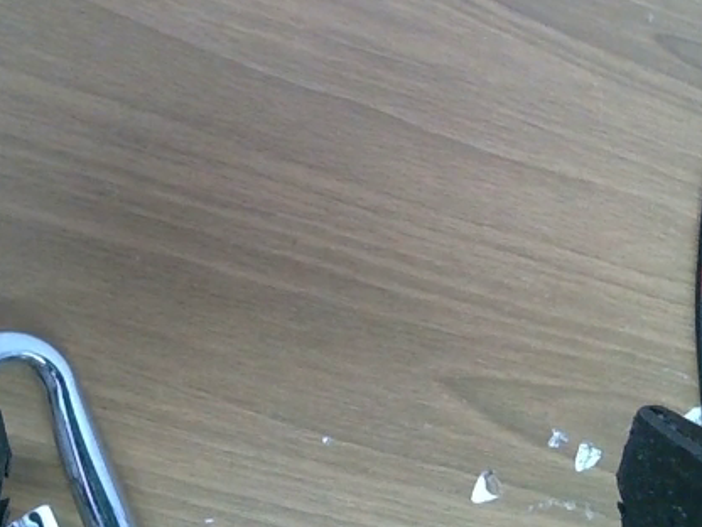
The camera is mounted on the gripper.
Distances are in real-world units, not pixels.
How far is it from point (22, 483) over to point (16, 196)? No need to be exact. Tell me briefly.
They're about 3 inches apart.
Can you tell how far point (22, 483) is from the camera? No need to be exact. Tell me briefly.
Somewhere near 7 inches.
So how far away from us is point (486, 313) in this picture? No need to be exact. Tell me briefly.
I'd estimate 8 inches.
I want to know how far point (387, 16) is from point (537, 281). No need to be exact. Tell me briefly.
Roughly 4 inches.
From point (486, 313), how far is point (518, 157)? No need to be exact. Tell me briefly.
Looks like 2 inches.
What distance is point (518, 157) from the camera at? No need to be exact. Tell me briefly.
Point (518, 157) sits about 9 inches away.
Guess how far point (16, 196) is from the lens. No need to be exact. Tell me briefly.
7 inches from the camera.
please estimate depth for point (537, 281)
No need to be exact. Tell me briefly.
It's 9 inches away.
